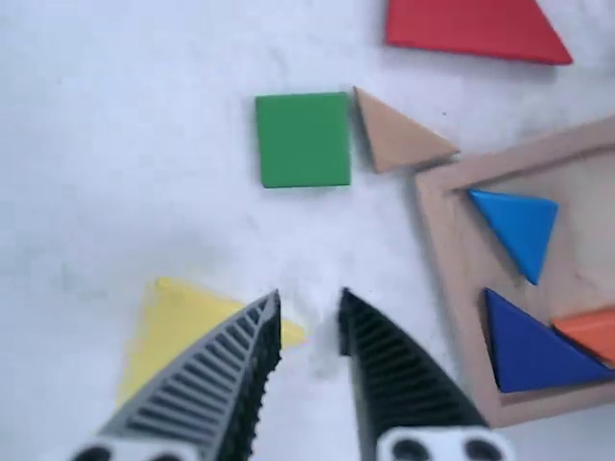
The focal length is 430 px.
[request] Width of the green square at x=302, y=127 please.
[reply] A grasp on the green square at x=302, y=127 requires a jaw opening of about 1.4 inches.
[request] How much distance separates the camera from the square wooden tray at x=567, y=167?
[reply] The square wooden tray at x=567, y=167 sits 6.8 inches from the camera.
